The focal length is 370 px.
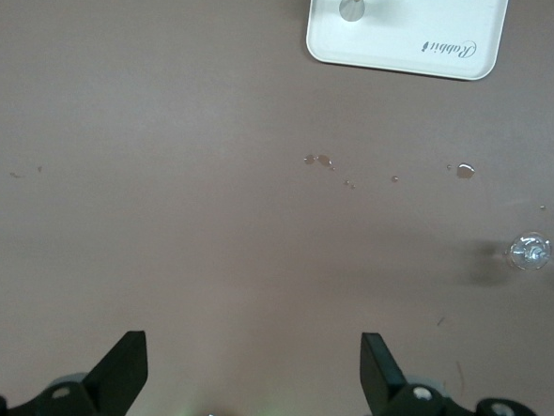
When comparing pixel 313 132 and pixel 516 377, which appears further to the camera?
pixel 516 377

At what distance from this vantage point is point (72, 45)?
605mm

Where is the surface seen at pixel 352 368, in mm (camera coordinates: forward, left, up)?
(672, -142, -301)

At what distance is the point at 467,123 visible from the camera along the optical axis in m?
0.611

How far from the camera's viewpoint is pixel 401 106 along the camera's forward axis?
609mm

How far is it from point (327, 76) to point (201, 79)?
20.9 centimetres

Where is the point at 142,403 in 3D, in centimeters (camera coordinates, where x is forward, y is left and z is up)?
(68.8, 26.1, -37.8)

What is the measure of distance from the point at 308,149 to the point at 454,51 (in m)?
0.284

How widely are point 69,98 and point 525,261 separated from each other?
0.841 m

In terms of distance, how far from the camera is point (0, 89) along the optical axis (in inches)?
24.26

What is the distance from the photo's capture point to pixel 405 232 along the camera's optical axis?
25.08 inches

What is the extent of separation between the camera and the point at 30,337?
674 mm

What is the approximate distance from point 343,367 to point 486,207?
38.7 cm

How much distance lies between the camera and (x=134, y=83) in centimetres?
61.2

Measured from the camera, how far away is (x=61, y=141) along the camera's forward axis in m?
0.626

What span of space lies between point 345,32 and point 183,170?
1.151 feet

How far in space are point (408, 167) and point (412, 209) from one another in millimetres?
74

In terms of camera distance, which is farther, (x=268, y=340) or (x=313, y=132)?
(x=268, y=340)

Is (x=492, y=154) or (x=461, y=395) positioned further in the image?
(x=461, y=395)

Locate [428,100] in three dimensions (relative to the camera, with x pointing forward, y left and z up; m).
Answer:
(0.607, -0.252, 0.180)

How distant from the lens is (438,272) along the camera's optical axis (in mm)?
646
